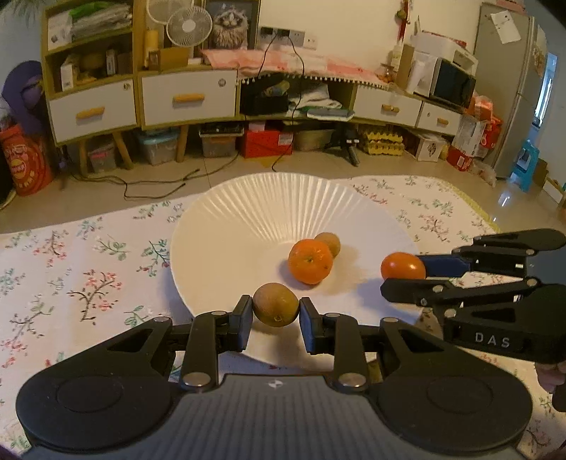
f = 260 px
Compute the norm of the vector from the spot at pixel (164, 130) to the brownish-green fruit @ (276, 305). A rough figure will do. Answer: Roughly 102cm.
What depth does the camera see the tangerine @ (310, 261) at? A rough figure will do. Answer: Roughly 20cm.
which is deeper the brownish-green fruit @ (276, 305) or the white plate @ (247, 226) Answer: The white plate.
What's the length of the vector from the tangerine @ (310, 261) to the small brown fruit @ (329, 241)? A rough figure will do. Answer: Roughly 3cm.
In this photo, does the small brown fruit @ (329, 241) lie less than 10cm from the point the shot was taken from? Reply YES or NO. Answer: NO.
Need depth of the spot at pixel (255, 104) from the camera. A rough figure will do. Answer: Roughly 92cm.
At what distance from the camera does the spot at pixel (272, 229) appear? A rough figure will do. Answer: Roughly 25cm.
